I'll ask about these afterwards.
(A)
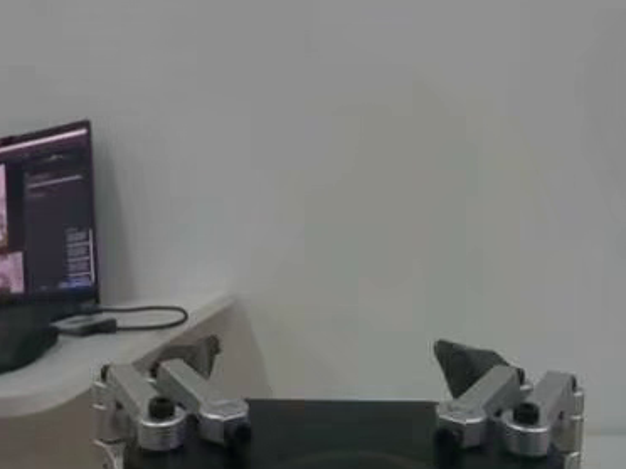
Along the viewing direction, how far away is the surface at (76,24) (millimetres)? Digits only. 755
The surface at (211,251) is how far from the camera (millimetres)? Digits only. 714
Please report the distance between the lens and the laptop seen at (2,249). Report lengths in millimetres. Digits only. 754
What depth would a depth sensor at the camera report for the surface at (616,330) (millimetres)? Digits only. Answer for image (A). 599
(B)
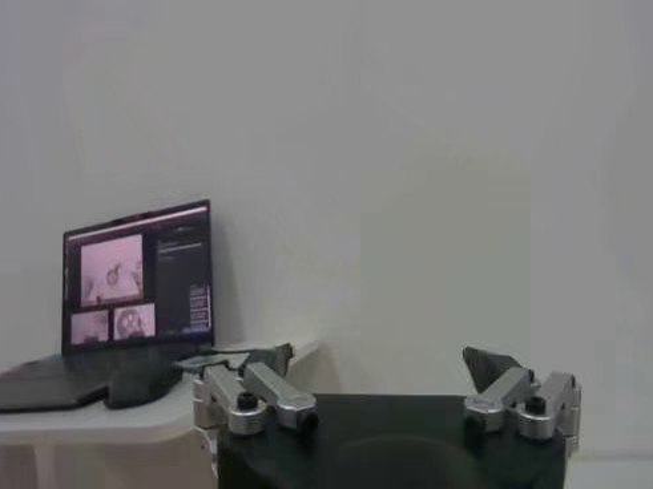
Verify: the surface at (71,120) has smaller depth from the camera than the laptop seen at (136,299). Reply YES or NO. NO
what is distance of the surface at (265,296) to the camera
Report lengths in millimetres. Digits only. 738
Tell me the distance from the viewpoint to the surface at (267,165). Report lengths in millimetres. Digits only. 749
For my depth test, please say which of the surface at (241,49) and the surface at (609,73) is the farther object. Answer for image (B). surface at (241,49)
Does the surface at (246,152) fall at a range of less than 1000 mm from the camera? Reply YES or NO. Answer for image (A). YES
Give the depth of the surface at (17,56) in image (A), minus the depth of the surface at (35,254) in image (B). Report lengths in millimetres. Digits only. -155
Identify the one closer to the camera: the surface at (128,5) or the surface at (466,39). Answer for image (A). surface at (466,39)
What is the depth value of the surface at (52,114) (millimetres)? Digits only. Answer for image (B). 938
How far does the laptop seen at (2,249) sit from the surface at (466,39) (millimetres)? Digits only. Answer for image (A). 661
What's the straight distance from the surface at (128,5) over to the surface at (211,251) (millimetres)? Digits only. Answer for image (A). 351
